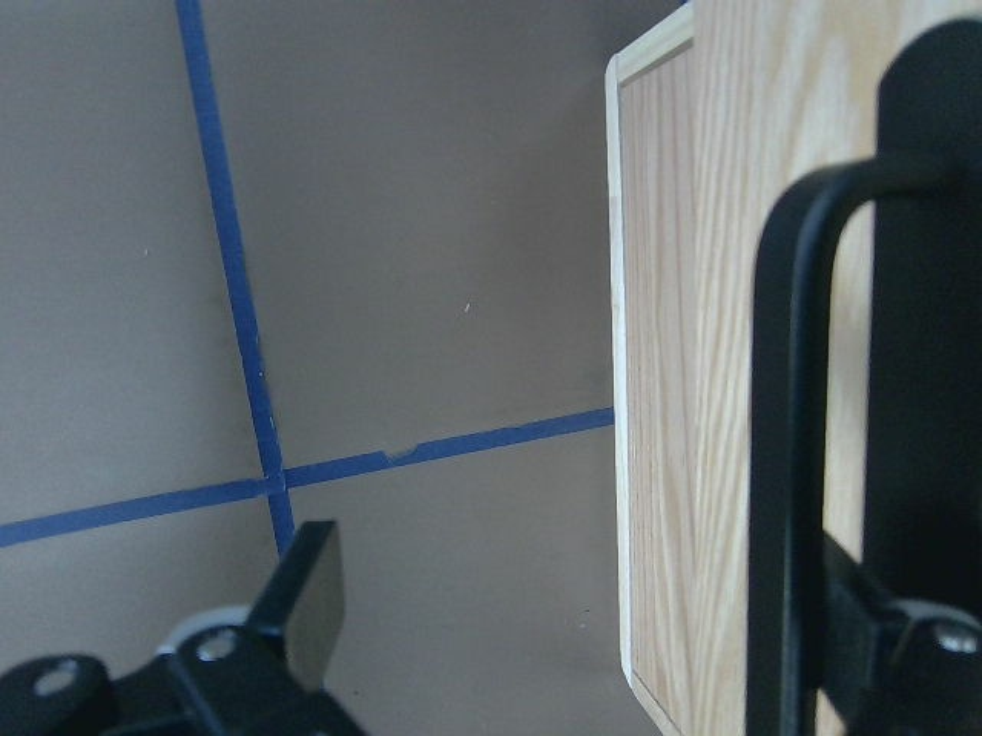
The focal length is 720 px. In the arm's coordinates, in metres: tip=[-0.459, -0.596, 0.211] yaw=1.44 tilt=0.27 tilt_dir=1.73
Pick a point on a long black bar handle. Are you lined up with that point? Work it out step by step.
Long black bar handle: at (800, 241)
Going straight down, the gripper lands at: (428, 391)
Gap right in the image ~ 0.025 m
Gap up in the image ~ 0.063 m
Image right, in the arm's axes = (cos(yaw), sin(yaw)) = (cos(1.44), sin(1.44)) = (0.130, 0.991)
Image up, in the arm's axes = (-sin(yaw), cos(yaw)) = (-0.991, 0.130)
Move = gap right * image right + gap up * image up = 0.025 * (0.130, 0.991) + 0.063 * (-0.991, 0.130) = (-0.059, 0.033) m
Target = tip + move = (-0.459, -0.596) + (-0.059, 0.033) = (-0.518, -0.563) m
Length of the move = sqrt((-0.059)**2 + 0.033**2) = 0.068 m
Lined up (within 0.02 m)? 0.068 >= 0.02, so no
